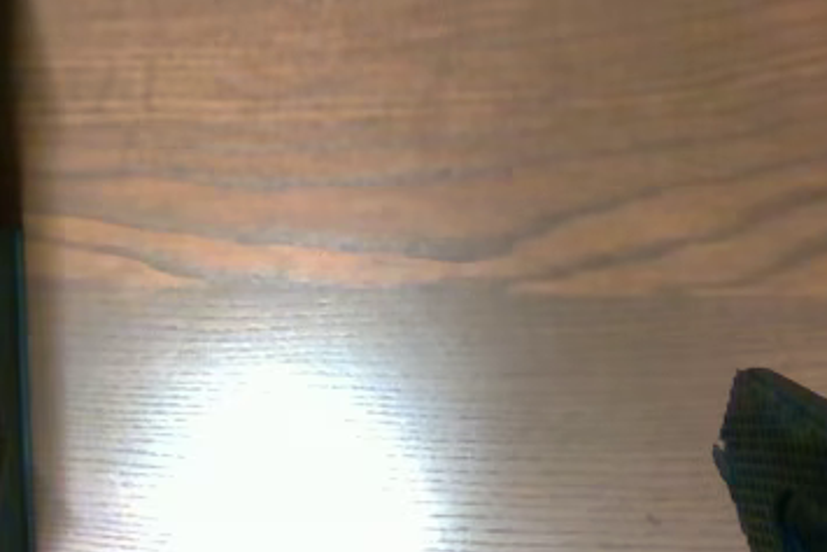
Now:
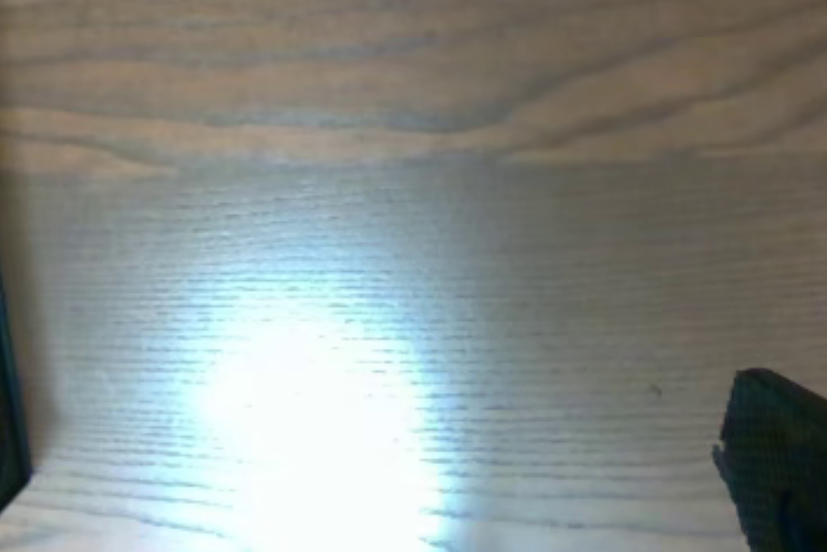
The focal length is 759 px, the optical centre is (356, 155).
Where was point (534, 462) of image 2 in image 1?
out of view
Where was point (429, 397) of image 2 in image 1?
[432, 516]
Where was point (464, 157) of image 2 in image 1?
[473, 284]
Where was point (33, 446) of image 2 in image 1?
[41, 546]
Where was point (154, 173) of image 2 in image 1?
[184, 284]
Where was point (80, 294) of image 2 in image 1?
[102, 397]
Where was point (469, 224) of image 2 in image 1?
[475, 348]
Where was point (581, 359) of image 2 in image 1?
[579, 486]
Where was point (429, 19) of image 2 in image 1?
[445, 157]
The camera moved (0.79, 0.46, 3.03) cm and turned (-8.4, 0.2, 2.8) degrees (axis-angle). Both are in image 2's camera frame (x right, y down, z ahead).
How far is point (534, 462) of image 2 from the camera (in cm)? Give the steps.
Match in image 1: out of view, so can't triangulate
Depth: about 32.9 cm
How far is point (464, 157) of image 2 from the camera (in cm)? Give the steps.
Match in image 1: (473, 284)
Lens distortion: small
Corrected for the turn = (473, 284) rotated by (8.4, -0.2, -2.8) degrees = (472, 166)
Disparity in y = 166 - 157 = 9 px, too small to triangulate
Depth: about 31.4 cm
